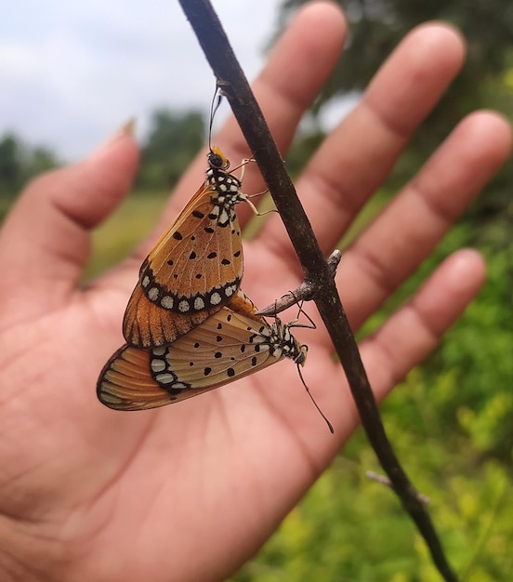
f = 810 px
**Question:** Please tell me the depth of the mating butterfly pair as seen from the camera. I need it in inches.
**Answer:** 7.0 in.

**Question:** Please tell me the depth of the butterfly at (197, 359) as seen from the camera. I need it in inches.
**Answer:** 7.4 in.

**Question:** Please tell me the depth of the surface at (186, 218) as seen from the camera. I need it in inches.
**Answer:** 6.9 in.

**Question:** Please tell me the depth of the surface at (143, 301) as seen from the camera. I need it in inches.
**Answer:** 6.9 in.

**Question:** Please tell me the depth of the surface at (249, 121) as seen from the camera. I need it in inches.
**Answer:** 6.2 in.

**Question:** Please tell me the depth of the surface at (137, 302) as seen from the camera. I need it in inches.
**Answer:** 6.9 in.

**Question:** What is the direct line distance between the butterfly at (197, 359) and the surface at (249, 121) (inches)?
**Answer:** 2.3 in.

